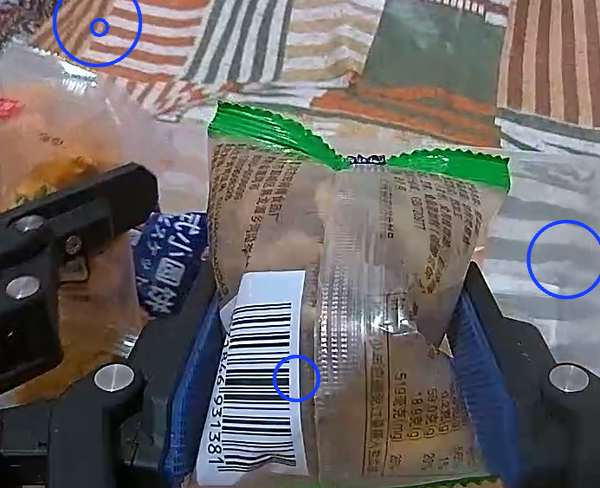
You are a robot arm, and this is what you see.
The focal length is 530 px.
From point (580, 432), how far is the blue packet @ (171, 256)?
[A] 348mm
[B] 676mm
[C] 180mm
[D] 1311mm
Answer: [C]
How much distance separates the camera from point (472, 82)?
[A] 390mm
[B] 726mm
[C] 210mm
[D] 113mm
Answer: [A]
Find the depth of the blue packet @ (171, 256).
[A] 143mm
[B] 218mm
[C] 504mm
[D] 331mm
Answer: [B]
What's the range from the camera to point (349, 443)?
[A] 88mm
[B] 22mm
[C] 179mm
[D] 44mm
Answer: [A]
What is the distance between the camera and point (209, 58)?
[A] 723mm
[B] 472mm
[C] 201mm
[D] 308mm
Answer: [B]
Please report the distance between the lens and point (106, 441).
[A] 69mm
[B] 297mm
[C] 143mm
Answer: [A]
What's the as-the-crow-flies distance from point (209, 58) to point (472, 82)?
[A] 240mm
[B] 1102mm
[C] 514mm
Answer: [A]
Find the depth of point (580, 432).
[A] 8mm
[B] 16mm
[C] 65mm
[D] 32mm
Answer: [C]
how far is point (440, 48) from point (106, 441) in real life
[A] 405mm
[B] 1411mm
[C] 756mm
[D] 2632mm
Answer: [A]
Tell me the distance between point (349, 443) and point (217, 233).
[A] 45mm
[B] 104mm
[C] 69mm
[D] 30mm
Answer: [A]
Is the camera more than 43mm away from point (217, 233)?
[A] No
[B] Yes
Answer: [B]
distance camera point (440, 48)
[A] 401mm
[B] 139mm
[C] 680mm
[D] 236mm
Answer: [A]
